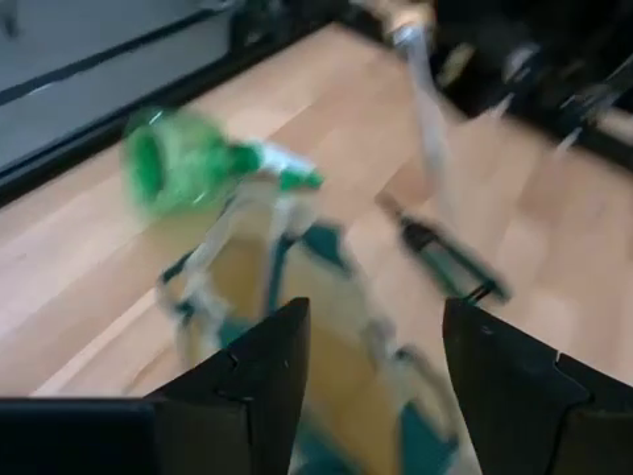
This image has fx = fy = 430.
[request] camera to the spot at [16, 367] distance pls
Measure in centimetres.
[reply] 28.6 centimetres.
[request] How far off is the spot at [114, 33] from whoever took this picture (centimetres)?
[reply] 206.1 centimetres.
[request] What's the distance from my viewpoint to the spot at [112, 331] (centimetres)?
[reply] 31.3 centimetres.
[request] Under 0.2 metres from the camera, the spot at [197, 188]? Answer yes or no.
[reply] No.
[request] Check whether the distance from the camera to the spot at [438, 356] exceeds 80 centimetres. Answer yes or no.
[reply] No.
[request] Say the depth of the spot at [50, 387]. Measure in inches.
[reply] 11.1 inches.
